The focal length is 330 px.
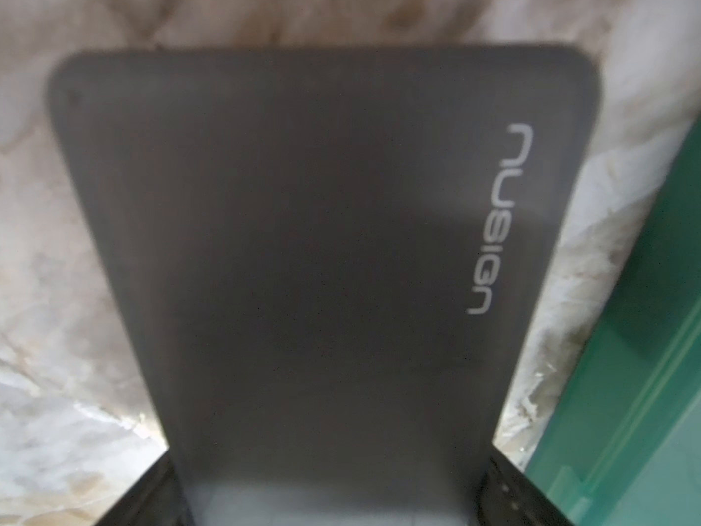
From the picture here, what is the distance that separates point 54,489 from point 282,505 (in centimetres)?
9.3

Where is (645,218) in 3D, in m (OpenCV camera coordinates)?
(0.065, -0.009, 0.078)

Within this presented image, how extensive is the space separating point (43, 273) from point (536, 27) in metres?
0.110

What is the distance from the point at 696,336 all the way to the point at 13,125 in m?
0.134

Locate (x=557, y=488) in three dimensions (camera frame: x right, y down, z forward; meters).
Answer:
(0.060, 0.061, 0.100)

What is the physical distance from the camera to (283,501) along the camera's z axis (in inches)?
2.93

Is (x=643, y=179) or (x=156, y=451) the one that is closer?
(x=643, y=179)

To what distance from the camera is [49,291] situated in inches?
2.92

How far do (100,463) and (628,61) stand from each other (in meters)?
0.165

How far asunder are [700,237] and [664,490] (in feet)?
0.174

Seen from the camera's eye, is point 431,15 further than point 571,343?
No

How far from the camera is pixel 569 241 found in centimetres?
7.9

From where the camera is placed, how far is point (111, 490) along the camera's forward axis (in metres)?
0.109

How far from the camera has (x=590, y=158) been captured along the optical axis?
2.77 inches

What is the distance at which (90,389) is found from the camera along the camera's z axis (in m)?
0.088

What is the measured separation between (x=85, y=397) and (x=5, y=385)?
2.1cm

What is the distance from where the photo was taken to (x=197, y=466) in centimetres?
6.8

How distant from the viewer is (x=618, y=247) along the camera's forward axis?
0.081m

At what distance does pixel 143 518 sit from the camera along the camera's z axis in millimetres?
64

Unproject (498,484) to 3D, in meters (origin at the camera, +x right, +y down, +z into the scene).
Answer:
(0.033, 0.046, 0.077)
